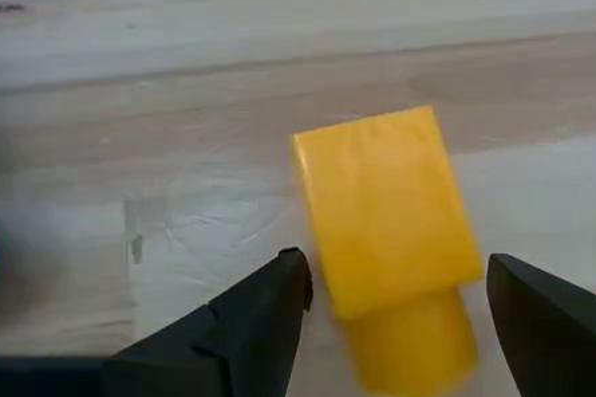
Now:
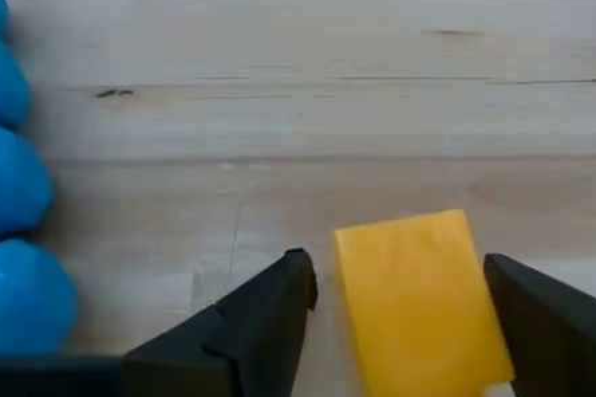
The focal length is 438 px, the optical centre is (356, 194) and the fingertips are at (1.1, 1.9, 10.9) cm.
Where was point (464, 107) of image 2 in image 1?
out of view
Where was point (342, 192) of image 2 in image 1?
[278, 99]
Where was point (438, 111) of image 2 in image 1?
[373, 2]
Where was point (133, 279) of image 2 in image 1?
[56, 213]
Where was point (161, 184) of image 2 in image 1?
[73, 109]
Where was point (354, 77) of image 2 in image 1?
out of view
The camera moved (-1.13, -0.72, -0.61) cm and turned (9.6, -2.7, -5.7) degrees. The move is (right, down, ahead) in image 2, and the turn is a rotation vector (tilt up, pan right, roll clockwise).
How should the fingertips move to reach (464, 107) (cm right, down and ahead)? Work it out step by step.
Match in image 1: out of view, so can't triangulate
Estimated depth ≈ 15.4 cm
Right of the camera = (x − centre x) × depth / focal length = (464 − 356) × 15.4 / 438 = 3.8 cm
Down from the camera = (y − centre y) × depth / focal length = (107 − 194) × 15.4 / 438 = -3.1 cm
Offset = (right, down, depth) − fingertips = (3.8, -3.1, 15.4) − (1.1, 1.9, 10.9) = (2.7, -5.0, 4.5) cm
Between the fingers? no
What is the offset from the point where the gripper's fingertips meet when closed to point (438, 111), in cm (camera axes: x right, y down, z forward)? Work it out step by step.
Match in image 1: (373, 2)
Lens distortion: small
Without the rotation = (373, 2) rotated by (-9.6, 2.7, 5.7) degrees = (407, 87)
Disparity in x = 407 − 438 = -31 px
Pixels from centre = 407 − 356 = 51 px
Depth = (focal length × move right − pixels from centre × move ahead) / disparity = (438 × (-1.13) − 51 × (-0.61)) / (-31) = (-494.94 − (-31.11)) / (-31) = -463.83 / (-31) = 15.0 cm
Right of the camera = (x − centre x) × depth / focal length = (438 − 356) × 15.0 / 438 = 2.8 cm
Down from the camera = (y − centre y) × depth / focal length = (111 − 194) × 15.0 / 438 = -2.8 cm
Offset = (right, down, depth) − fingertips = (2.8, -2.8, 15.0) − (1.1, 1.9, 10.9) = (1.7, -4.7, 4.1) cm
Between the fingers? no
